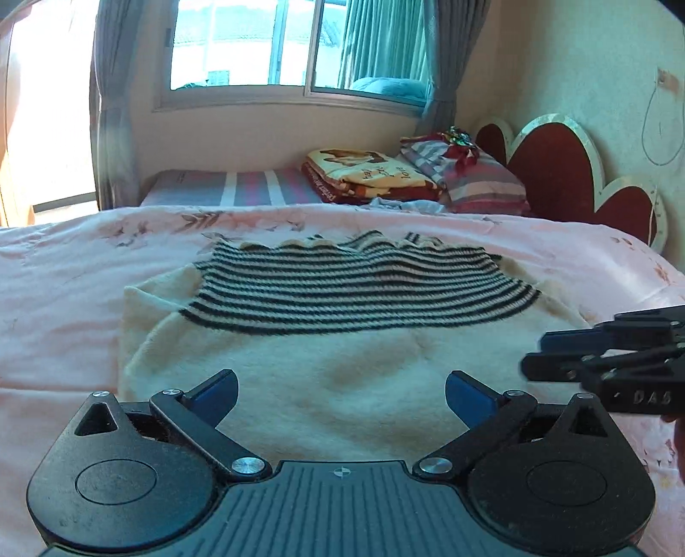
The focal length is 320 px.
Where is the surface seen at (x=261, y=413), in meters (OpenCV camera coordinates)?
(-0.052, 0.073, 0.191)

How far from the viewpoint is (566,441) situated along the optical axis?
0.197 ft

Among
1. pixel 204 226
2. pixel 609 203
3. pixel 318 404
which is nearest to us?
pixel 318 404

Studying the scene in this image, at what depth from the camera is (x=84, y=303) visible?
23.5 centimetres

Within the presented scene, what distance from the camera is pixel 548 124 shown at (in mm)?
1240

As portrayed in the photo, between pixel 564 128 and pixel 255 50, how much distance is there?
171.4cm

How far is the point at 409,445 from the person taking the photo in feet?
0.597

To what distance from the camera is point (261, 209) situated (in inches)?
16.22

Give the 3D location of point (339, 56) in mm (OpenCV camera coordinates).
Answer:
(-33, -2056, 2176)

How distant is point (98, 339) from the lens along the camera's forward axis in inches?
8.17

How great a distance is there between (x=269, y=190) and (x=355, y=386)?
128.0 centimetres

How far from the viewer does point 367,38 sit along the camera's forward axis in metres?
2.108

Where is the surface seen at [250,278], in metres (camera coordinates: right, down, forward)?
(-0.084, -0.018, 0.284)

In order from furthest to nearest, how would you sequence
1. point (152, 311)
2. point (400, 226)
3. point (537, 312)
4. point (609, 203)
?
point (609, 203), point (400, 226), point (537, 312), point (152, 311)

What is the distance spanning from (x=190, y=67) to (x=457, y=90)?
159.2 cm

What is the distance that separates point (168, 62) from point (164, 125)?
372 millimetres

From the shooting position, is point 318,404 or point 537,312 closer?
point 318,404

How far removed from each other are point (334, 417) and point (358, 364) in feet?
0.160

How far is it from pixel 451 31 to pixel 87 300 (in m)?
2.092

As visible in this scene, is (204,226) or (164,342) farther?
(204,226)

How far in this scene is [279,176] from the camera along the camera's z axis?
1.536 meters

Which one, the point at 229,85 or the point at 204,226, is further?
the point at 229,85

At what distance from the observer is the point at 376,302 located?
0.917ft
